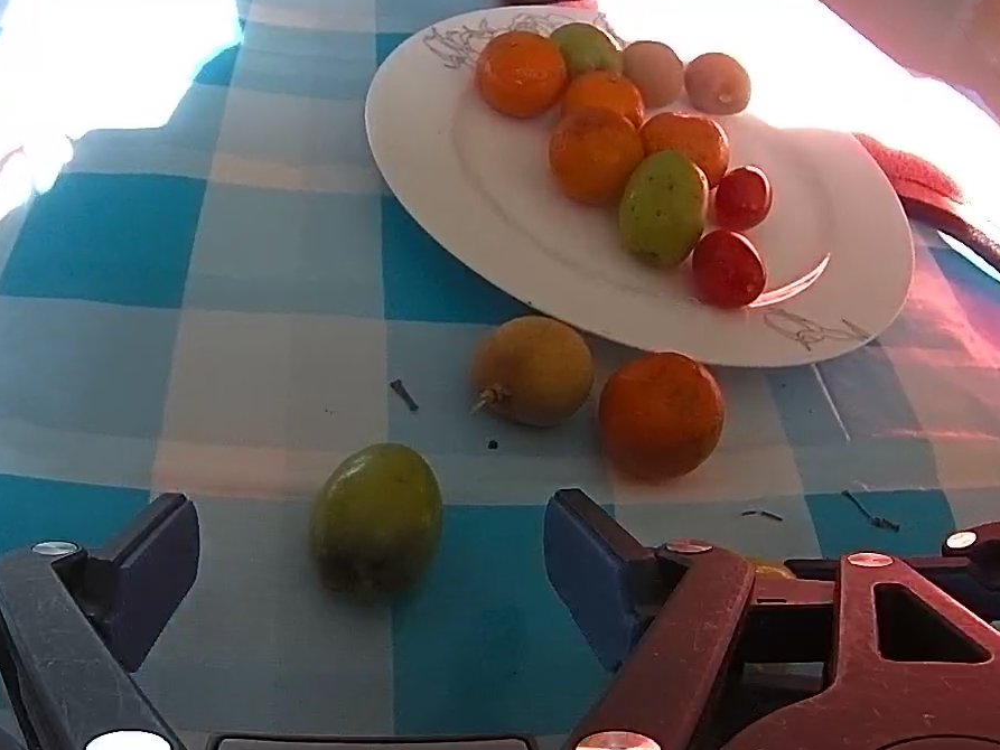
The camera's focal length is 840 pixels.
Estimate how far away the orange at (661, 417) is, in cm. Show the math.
Physical size ≈ 3.1 cm
Edges: (649, 355), (674, 477)
Size in the image = √((674 - 649)² + (477 - 355)²) = 125 px
Distance = focal length × physical size / size in the image = 840 × 3.1 / 125 = 20.8 cm
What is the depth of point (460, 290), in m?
0.242
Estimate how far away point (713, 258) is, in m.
0.232
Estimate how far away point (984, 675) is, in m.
0.058
